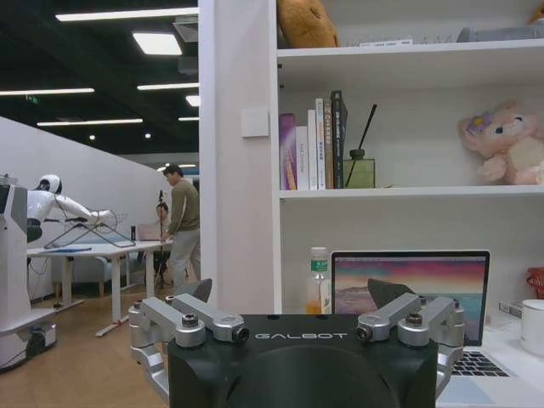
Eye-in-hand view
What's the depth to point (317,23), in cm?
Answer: About 81.5 cm.
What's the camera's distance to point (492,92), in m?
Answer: About 1.014 m from the camera.
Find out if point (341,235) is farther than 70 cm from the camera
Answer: yes
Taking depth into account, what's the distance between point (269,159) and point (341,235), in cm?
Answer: Estimated: 32.8 cm.
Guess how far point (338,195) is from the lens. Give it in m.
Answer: The camera is 0.799 m from point (338,195).
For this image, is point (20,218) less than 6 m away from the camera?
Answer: yes
